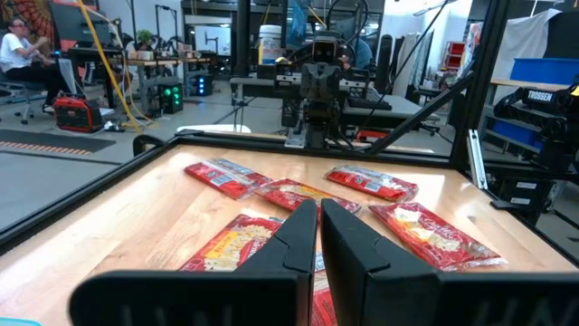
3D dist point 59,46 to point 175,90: 1.4 m
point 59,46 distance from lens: 3.6 m
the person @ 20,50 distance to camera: 3.3 m
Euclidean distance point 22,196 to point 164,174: 2.1 m
